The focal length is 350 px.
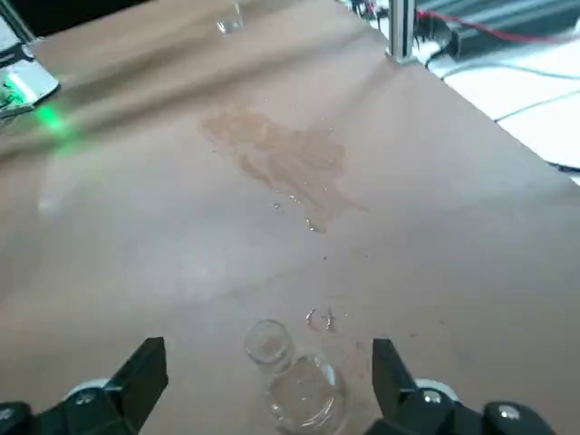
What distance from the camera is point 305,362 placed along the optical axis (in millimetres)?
402

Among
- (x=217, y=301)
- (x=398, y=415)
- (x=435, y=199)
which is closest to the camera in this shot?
(x=398, y=415)

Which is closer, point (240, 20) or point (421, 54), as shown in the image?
point (421, 54)

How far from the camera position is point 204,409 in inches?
15.45

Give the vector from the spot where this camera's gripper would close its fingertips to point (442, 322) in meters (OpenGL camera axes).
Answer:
(0.181, -0.063, -0.242)

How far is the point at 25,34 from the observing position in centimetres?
152.7

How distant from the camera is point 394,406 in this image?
0.344 ft

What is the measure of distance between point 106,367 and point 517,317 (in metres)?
0.501

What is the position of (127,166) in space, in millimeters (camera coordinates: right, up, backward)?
(-349, 112, -744)

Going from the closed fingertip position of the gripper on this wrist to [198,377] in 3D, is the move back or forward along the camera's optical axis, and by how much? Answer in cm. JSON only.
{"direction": "forward", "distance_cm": 26.2}

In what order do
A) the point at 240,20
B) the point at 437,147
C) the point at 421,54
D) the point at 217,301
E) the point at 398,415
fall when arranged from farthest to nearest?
the point at 240,20 > the point at 421,54 > the point at 437,147 > the point at 217,301 > the point at 398,415

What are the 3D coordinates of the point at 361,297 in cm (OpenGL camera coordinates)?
(8.7, -9.8, -43.8)

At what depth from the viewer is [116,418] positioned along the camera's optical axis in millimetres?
82

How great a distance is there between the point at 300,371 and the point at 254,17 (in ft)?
3.728

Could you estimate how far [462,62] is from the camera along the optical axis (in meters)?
0.731

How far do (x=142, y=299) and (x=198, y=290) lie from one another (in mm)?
86

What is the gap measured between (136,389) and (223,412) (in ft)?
1.042

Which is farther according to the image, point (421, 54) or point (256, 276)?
point (421, 54)

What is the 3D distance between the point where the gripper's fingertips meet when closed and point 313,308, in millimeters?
296

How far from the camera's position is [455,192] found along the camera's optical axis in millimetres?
512

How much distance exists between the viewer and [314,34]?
0.965 metres

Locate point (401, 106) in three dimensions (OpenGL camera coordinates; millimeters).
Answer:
(211, 216, -672)

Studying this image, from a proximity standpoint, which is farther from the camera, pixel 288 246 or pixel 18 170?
pixel 18 170

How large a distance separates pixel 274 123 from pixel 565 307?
56.5 centimetres

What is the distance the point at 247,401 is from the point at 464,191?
0.405 meters

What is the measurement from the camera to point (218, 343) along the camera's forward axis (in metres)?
0.440

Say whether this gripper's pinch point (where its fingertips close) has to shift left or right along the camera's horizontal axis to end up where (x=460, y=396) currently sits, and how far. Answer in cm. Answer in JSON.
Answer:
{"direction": "right", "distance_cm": 17.8}
